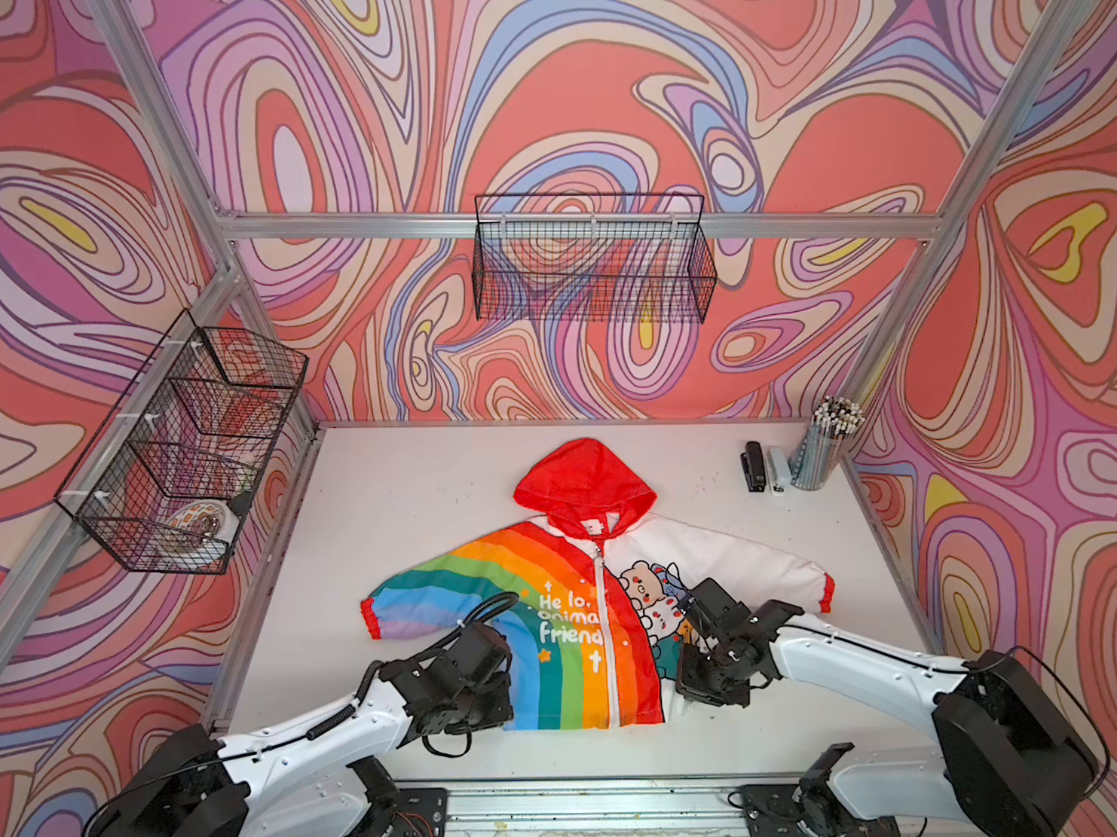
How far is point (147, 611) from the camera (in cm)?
77.9
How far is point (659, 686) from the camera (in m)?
0.840
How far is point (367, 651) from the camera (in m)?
0.913
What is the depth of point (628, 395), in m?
1.220
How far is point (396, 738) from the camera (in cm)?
57.5
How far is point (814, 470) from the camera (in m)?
1.070
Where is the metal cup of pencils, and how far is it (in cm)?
(813, 455), 104.7 cm
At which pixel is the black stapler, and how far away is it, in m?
(752, 459), 1.114 m
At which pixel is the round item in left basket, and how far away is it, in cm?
(203, 527), 72.0 cm
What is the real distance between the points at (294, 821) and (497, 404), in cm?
86.2
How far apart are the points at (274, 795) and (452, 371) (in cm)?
86.1
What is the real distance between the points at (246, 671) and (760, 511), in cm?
96.1
